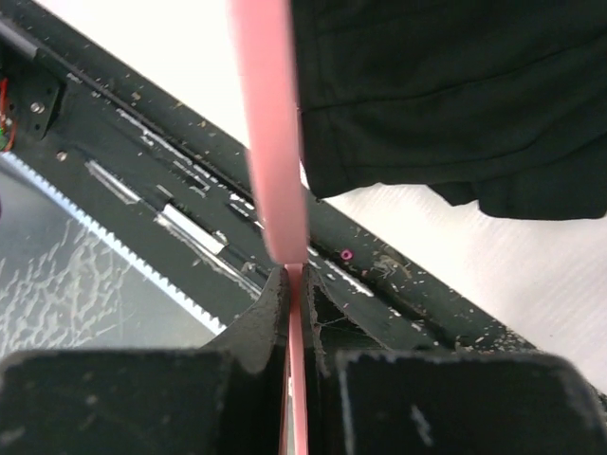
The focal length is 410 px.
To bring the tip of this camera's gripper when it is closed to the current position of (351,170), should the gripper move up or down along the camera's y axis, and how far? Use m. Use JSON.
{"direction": "up", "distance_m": 0.058}

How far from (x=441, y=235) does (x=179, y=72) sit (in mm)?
264

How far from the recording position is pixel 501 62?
8.97 inches

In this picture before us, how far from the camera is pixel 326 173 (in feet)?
1.01

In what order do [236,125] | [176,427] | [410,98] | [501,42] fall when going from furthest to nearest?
[236,125] → [410,98] → [501,42] → [176,427]

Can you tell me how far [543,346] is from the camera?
29.7cm

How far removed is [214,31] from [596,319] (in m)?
0.37

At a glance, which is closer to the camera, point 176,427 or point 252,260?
point 176,427

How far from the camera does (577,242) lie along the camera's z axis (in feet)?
0.92

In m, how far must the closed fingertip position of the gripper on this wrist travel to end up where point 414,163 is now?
0.15

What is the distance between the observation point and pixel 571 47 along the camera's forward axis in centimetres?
22.0

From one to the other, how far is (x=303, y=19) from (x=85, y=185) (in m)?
0.28

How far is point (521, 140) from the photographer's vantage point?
0.769 ft

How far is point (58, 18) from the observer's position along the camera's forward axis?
402 millimetres

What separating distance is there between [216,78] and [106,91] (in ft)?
0.41

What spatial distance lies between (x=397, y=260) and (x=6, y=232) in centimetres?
44.3

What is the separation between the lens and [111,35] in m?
0.38

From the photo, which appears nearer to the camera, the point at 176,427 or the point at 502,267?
the point at 176,427

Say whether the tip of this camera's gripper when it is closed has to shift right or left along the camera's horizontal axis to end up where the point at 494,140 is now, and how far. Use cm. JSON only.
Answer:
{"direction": "right", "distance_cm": 11.4}

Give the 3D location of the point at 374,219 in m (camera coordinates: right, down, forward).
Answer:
(0.056, -0.006, 0.325)

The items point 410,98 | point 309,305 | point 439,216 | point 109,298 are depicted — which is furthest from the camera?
point 109,298

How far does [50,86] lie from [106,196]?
0.403 feet

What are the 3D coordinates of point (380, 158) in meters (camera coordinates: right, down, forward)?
(0.052, -0.047, 0.279)

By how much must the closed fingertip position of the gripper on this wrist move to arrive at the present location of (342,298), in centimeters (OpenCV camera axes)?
(3.5, 4.1, 18.7)

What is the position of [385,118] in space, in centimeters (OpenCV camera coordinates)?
(5.4, -7.1, 27.0)

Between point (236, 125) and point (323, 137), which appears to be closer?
point (323, 137)

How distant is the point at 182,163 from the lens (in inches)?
14.79
